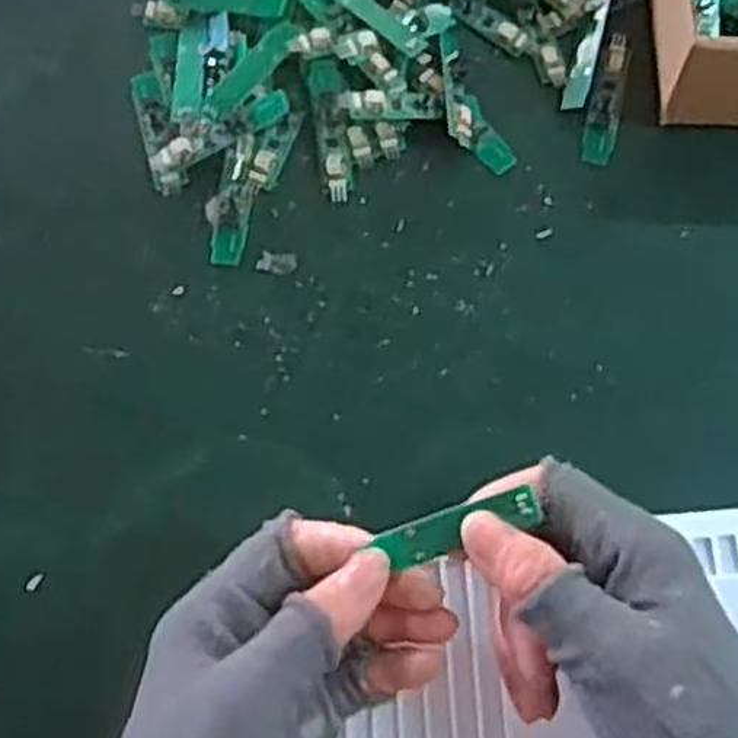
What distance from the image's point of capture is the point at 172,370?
1.475 feet

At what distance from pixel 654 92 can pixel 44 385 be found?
304 mm

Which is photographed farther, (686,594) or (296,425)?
(296,425)

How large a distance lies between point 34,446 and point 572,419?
0.740ft

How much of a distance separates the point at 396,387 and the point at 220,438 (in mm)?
76

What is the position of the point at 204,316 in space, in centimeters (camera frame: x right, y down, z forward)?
(-7.0, -2.5, 45.5)

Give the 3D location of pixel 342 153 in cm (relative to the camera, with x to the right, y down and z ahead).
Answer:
(-1.1, -10.0, 46.3)

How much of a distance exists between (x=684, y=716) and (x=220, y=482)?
207mm

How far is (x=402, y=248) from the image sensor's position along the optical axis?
0.457m

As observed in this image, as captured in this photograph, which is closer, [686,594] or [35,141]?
[686,594]

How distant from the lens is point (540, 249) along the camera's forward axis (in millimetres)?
453

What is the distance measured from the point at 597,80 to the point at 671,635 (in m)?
0.262

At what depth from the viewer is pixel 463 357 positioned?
444 millimetres

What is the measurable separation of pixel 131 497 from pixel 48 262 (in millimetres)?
115

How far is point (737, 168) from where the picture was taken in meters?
0.454

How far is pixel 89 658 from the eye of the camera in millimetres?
421

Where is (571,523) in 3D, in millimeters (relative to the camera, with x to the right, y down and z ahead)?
(69, 51, 349)

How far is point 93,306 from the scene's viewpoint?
1.512ft

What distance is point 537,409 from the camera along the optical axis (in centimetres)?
43.5

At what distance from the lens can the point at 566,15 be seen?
474 millimetres
